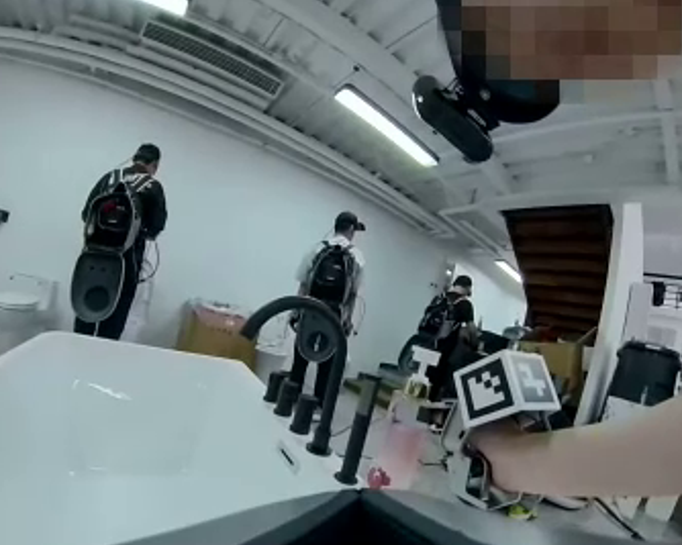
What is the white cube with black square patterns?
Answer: It is a marker cube with printed black-and-white tracking patterns.
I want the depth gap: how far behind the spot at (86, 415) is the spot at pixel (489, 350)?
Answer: 2.47 meters
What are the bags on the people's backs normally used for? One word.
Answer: Carrying
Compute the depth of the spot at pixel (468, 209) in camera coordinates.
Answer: 3.82 meters
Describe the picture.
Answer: A tilted wide-angle view of a white-walled room shows three people in caps and backpacks facing away, with a white basin and black tap in front and an arm near a patterned cube on the right.
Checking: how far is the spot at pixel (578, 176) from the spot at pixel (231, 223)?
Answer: 3.64 meters
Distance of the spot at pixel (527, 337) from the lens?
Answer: 2.76 meters
